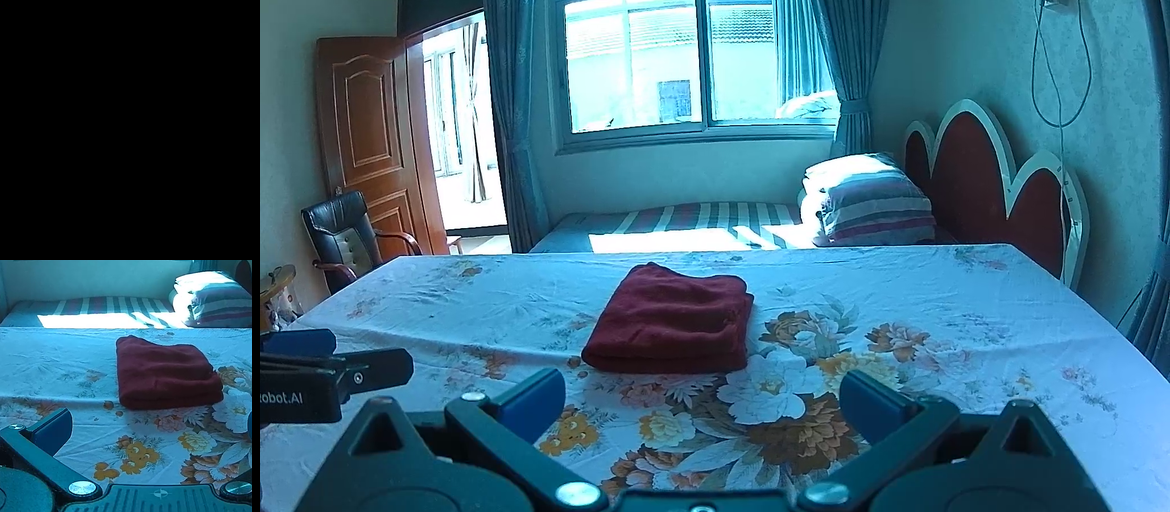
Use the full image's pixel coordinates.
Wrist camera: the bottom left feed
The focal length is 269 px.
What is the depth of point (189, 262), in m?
2.329
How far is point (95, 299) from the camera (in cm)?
218.9
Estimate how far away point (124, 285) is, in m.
2.278
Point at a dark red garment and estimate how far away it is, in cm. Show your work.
Pixel: (166, 373)
Edges: (117, 373), (214, 370)
Size in pixels = sqrt((214 - 117)^2 + (373 - 370)^2) = 97 px
Physical size: about 22.0 cm
Depth = focal length * physical size / size in pixels = 269 * 22.0 / 97 = 61.0 cm
